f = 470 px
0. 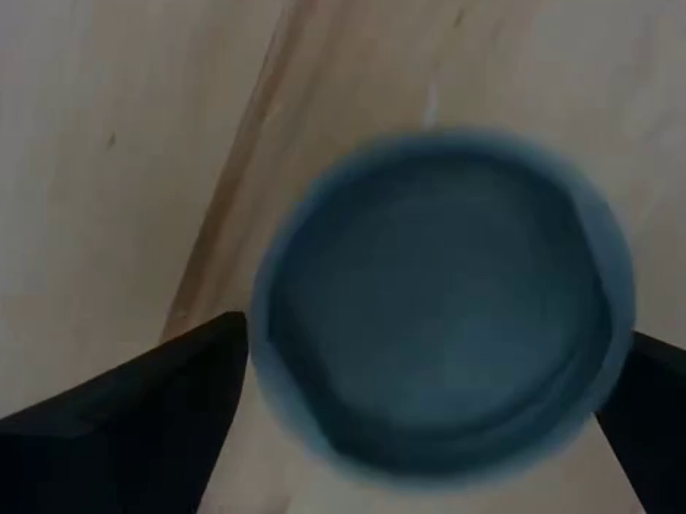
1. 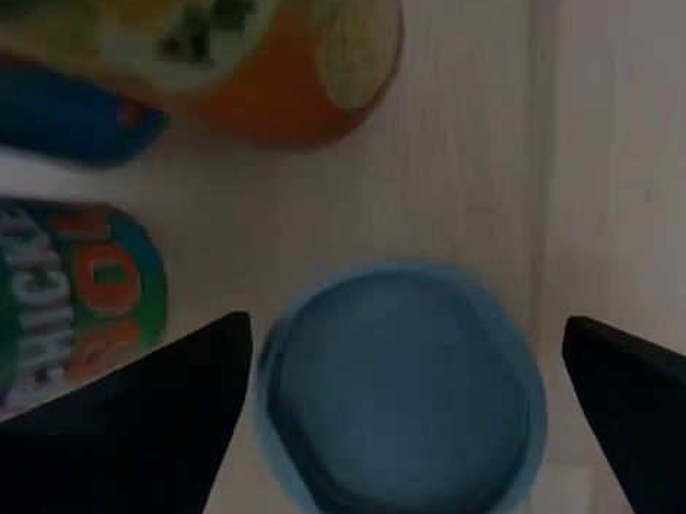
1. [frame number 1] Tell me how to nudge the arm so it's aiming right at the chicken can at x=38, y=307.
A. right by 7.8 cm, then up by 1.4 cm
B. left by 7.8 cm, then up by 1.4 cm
B.
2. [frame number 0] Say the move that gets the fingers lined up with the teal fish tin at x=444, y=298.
Right by 0.3 cm, then up by 1.7 cm
